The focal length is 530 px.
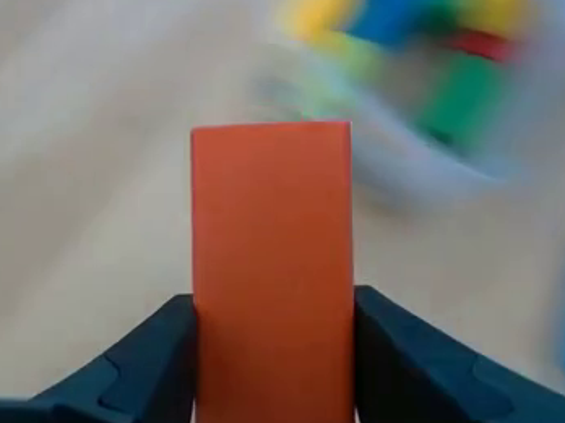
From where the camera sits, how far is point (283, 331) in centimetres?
9.3

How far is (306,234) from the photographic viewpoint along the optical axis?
3.75 inches

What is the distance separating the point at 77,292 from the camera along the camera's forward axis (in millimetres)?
253

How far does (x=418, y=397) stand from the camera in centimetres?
7.3

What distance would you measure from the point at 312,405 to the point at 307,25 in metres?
0.248

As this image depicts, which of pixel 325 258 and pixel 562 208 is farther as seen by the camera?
pixel 562 208

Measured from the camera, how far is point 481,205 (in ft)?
1.133

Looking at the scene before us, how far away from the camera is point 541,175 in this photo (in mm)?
366

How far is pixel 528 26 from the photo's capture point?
401 mm

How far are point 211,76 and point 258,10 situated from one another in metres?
0.058

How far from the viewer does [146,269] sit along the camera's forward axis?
26.6 centimetres

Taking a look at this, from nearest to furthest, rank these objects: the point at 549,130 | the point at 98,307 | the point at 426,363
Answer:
the point at 426,363, the point at 98,307, the point at 549,130

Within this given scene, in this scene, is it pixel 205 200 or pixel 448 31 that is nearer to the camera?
pixel 205 200

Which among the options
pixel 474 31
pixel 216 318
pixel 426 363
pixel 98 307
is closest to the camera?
pixel 426 363

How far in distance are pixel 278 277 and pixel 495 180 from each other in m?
0.292

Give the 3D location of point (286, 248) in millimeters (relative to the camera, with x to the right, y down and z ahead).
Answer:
(0, 7, 95)

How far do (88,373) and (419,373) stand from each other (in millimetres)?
43

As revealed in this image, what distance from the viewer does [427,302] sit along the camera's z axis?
0.315 meters

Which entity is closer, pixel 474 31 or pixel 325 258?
pixel 325 258

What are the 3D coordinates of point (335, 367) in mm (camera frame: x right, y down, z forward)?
(9, 27, 93)

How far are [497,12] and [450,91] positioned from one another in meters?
0.052

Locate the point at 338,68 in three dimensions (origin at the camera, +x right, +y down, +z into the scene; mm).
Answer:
(29, -78, 299)

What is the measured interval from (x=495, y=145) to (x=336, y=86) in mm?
129
